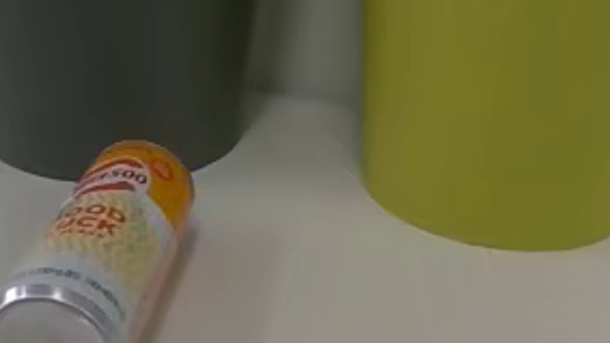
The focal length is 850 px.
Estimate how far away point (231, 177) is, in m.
0.491
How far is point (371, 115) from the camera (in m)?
0.462
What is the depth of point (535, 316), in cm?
39.2
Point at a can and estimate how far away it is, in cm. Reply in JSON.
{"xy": [87, 296], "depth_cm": 29.6}
